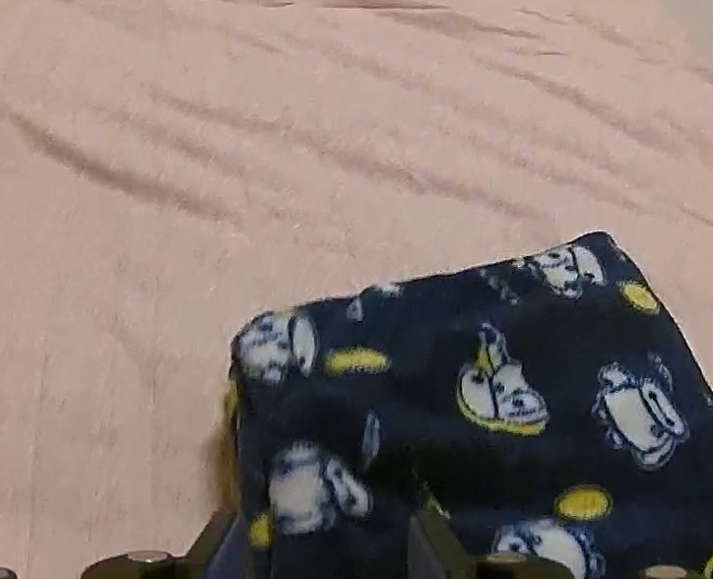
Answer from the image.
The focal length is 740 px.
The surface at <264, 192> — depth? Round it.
57 cm.
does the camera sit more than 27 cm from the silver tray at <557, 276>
Can't see any silver tray.
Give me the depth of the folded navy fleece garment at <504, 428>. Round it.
36 cm.
